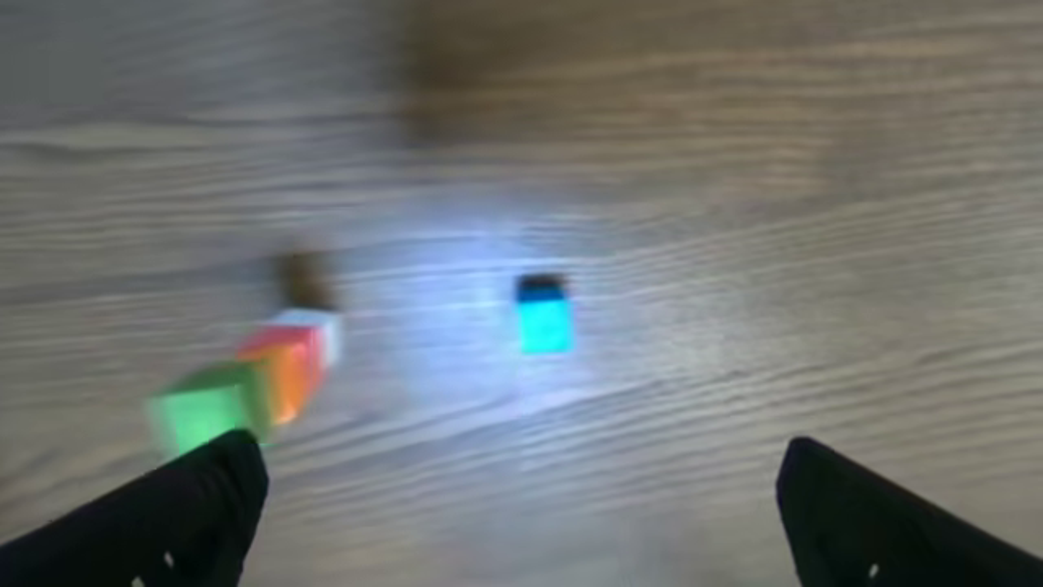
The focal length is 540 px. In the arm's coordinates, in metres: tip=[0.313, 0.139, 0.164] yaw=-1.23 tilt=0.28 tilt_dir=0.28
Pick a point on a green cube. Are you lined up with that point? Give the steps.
Green cube: at (215, 401)
Going straight down, the gripper lands at: (518, 281)
Offset right in the image ≈ -0.102 m
Offset up in the image ≈ -0.023 m
Image right, in the arm's axes = (cos(yaw), sin(yaw)) = (cos(-1.23), sin(-1.23)) = (0.334, -0.942)
Image up, in the arm's axes = (-sin(yaw), cos(yaw)) = (0.942, 0.334)
Move = offset right × image right + offset up × image up = -0.102 × (0.334, -0.942) + (-0.023) × (0.942, 0.334) = (-0.056, 0.088) m
New position = tip + move = (0.313, 0.139) + (-0.056, 0.088) = (0.257, 0.227) m
Distance to move = √((-0.056)² + 0.088²) = 0.104 m
Lined up (within 0.02 m)? 0.104 ≥ 0.02, so no
